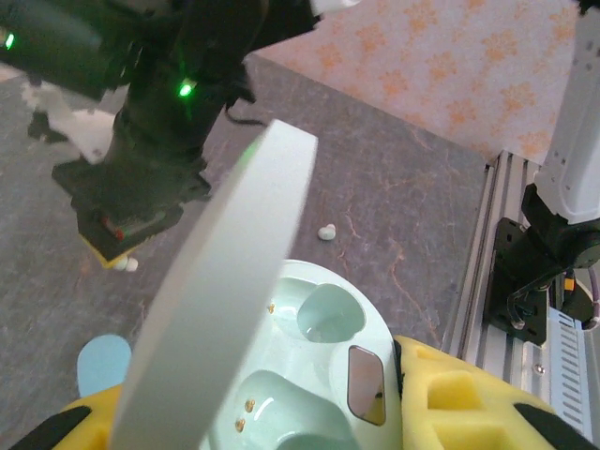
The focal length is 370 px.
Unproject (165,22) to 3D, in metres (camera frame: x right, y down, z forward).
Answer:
(-0.065, -0.102, 0.184)

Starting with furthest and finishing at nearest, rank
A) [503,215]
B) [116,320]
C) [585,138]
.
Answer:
[503,215] > [116,320] > [585,138]

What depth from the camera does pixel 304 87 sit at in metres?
0.710

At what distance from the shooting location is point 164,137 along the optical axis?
0.755 ft

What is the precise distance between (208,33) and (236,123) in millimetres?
413

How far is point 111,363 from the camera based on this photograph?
29.5cm

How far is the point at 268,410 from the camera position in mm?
64

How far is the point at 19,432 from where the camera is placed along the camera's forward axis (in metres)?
0.273

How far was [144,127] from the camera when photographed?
0.741 feet

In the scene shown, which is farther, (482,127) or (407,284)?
(482,127)

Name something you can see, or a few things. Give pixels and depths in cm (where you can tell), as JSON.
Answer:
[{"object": "white lid", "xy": [221, 282], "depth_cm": 4.7}, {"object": "mint-green charging case", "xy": [323, 361], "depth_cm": 6.9}, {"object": "small white earbud", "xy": [128, 263]}]

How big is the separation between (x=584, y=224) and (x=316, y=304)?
393mm

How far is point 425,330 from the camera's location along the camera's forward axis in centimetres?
40.2

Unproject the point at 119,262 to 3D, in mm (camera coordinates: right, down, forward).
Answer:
(-152, 31, 317)

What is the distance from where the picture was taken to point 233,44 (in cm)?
17.8

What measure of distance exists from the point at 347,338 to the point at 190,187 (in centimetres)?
24.1

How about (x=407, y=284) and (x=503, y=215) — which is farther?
(x=503, y=215)

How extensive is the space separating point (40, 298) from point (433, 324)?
0.400 meters
